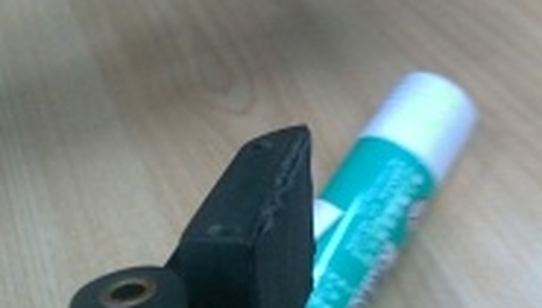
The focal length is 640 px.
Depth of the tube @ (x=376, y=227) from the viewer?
Around 15 centimeters.

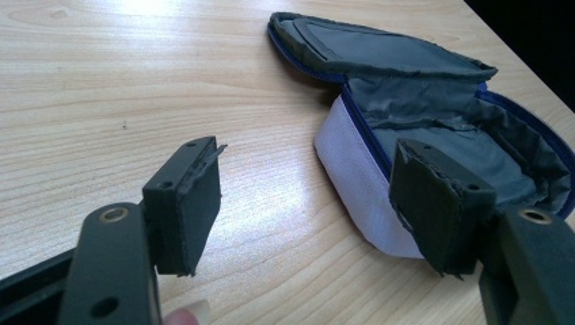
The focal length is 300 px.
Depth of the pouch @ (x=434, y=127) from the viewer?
Around 27 centimeters.

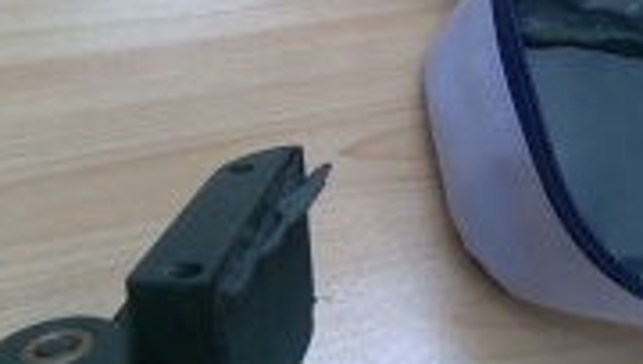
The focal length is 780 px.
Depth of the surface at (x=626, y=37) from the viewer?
Around 24 centimeters.

